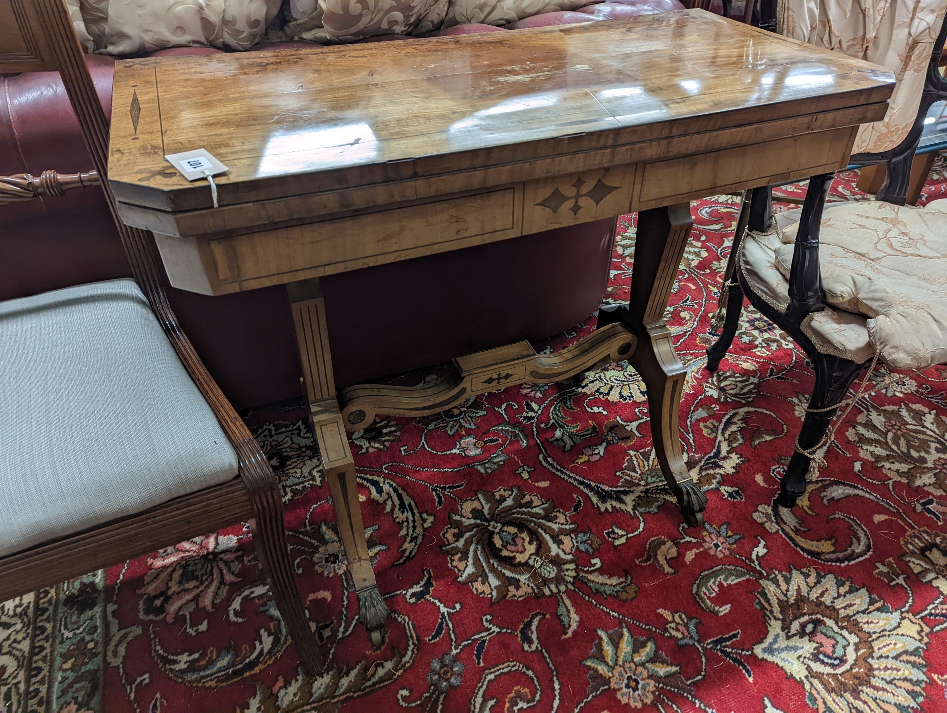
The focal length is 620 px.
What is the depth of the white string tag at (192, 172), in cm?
72.2
